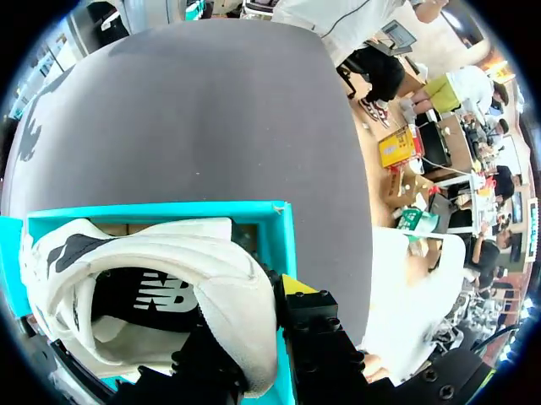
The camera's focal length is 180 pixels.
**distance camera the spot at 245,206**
Approx. 13.1 cm.

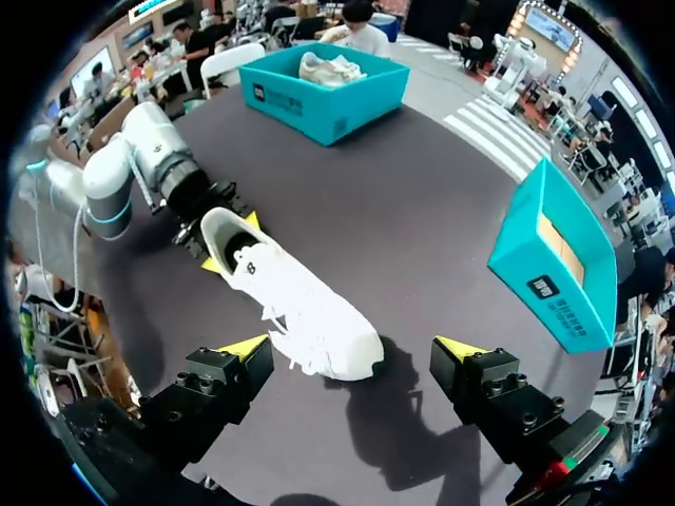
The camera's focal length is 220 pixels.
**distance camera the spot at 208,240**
Approx. 23.9 cm.

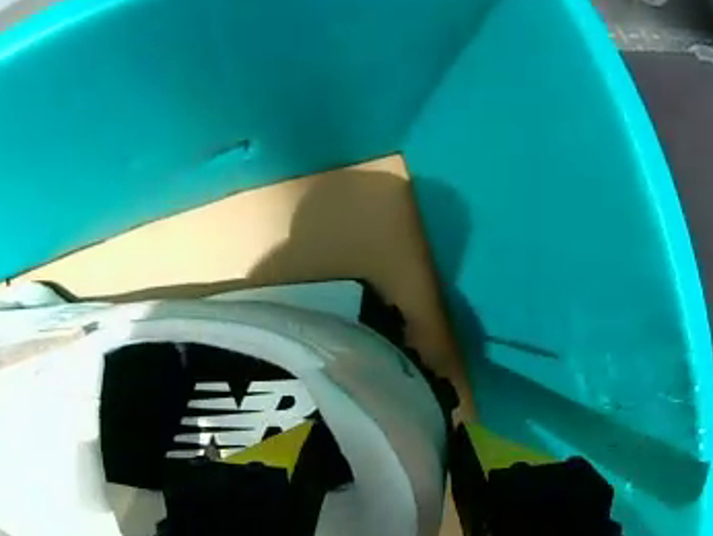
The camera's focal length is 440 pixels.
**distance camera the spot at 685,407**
Approx. 6.6 cm.

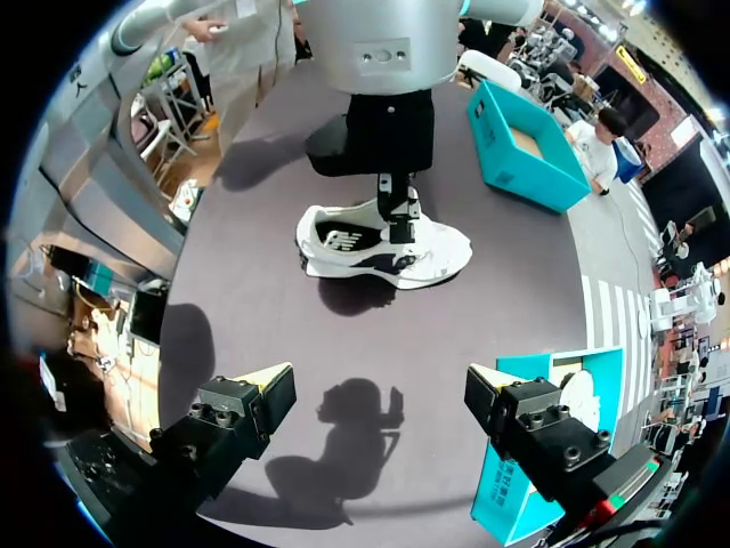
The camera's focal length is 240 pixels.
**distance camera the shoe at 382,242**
Approx. 32.3 cm.

